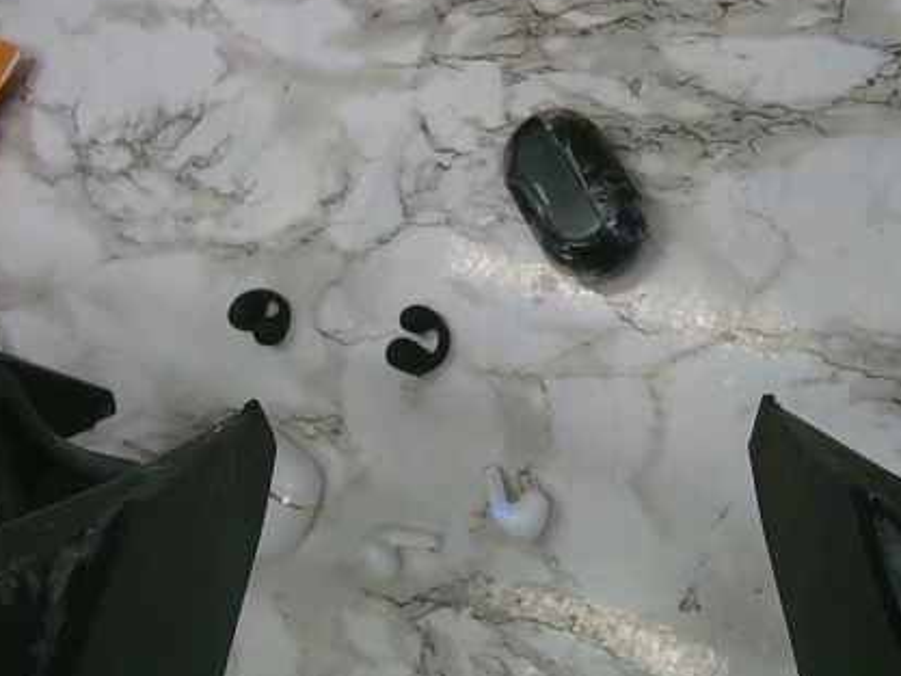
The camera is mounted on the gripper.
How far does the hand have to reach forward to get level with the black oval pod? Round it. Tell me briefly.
Something like 5 inches.
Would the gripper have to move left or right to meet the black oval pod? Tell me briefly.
Going by the photo, right.
